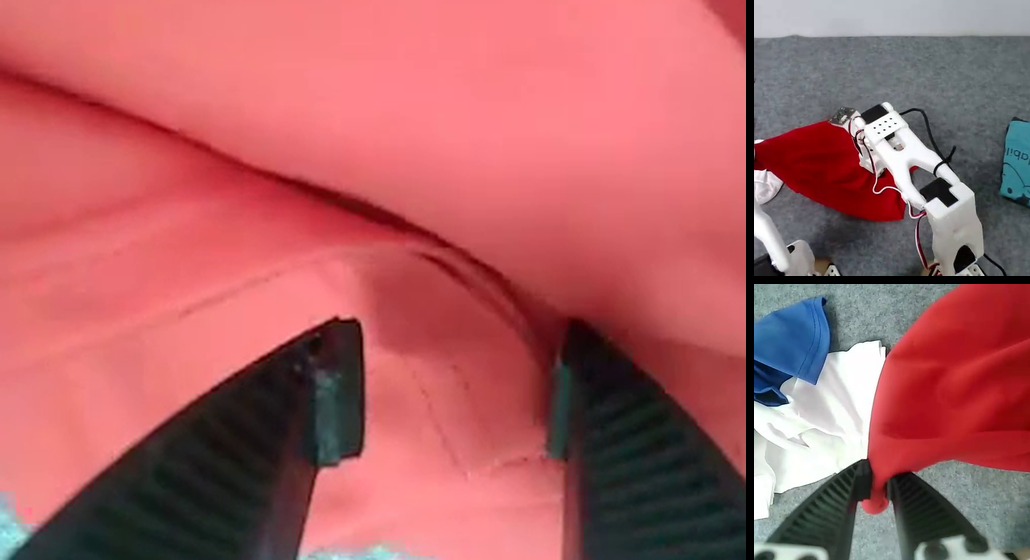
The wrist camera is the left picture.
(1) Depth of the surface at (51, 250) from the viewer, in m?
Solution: Around 0.14 m
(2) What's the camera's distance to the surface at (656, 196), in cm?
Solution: Around 12 cm
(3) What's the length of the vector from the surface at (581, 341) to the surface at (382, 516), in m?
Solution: Around 0.06 m
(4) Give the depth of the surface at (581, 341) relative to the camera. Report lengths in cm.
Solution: Around 13 cm
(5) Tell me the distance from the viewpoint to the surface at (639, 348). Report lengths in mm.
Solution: Around 135 mm
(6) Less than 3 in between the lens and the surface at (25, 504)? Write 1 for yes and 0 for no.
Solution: 0
